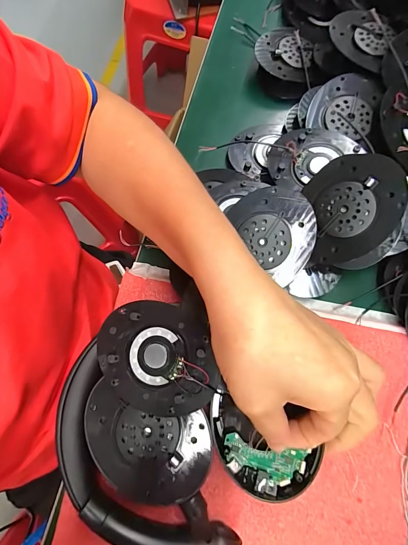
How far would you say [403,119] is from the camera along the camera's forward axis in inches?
10.24

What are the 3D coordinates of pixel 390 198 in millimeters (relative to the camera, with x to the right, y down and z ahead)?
(133, -54, 226)

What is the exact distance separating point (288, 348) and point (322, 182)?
15.0 cm

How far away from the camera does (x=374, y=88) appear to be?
0.898 feet

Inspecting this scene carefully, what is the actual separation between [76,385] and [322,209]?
0.733 ft

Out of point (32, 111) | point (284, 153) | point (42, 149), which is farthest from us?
point (284, 153)

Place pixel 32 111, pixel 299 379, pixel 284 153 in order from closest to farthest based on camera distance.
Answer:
pixel 299 379 < pixel 32 111 < pixel 284 153

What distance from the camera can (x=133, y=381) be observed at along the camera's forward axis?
0.673 feet

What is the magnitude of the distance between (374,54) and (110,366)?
13.60 inches

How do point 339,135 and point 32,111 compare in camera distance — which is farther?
point 339,135

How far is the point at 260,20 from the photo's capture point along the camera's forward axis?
1.086 feet

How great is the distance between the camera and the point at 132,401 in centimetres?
20.4

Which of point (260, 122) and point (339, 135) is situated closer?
point (339, 135)

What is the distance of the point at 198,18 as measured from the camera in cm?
67.9

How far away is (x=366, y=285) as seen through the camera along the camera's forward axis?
26.8 cm

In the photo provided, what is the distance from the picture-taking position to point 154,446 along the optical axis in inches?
7.83

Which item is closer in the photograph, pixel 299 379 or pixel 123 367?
pixel 299 379

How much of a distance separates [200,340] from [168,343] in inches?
0.87

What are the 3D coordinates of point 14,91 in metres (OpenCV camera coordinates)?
(-0.117, -0.111, 0.176)

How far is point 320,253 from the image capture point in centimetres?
24.6

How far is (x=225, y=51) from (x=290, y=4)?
90mm

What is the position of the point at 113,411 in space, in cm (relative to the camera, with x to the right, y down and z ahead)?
(-6.2, 9.4, 20.5)

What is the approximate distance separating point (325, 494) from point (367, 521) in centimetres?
3.0
